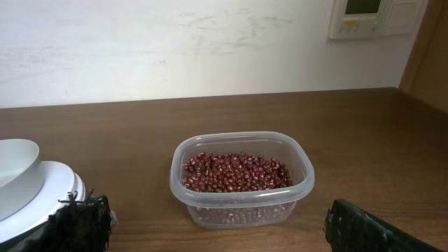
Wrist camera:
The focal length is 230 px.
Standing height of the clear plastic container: 74mm
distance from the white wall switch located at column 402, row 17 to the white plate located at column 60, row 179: 795mm
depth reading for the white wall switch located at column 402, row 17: 565mm
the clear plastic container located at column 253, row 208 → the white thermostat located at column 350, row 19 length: 545mm
